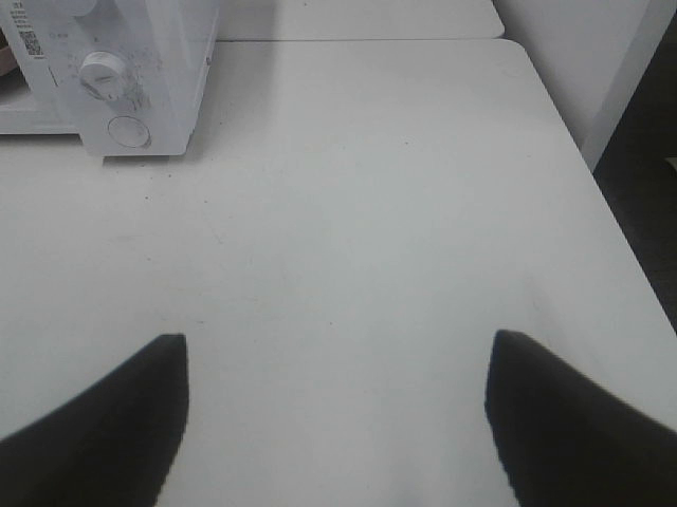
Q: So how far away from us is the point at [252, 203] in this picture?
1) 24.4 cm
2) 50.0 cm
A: 2
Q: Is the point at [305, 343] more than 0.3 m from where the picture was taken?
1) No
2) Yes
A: 2
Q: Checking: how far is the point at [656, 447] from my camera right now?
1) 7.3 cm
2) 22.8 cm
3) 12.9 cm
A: 1
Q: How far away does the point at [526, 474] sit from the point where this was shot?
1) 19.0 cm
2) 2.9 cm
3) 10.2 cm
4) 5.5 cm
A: 3
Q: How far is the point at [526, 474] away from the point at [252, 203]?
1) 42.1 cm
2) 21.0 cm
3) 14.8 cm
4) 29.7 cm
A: 1
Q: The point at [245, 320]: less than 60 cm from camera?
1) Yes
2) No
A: 1
